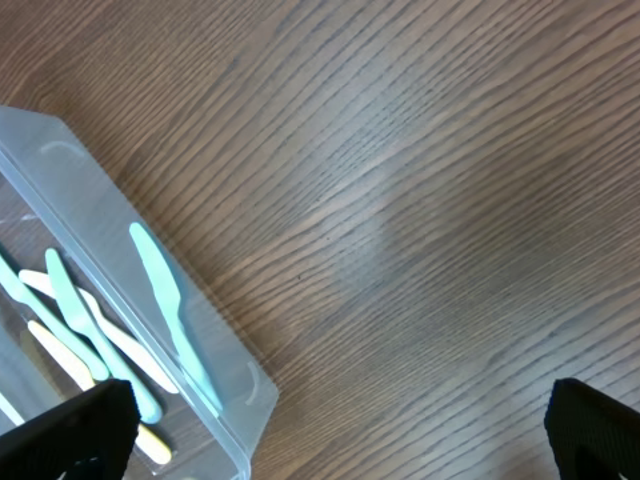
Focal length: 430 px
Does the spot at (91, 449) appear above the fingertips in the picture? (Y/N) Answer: N
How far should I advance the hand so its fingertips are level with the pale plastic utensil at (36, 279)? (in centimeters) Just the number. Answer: 25.2
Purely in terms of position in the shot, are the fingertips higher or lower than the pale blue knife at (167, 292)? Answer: lower
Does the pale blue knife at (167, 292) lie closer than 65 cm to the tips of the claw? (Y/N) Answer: Y
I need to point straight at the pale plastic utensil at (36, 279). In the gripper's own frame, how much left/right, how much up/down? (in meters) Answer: left by 0.263 and down by 0.116
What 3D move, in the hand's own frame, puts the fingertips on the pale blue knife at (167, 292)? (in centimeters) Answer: left by 13.6, down by 11.0 and forward by 22.2
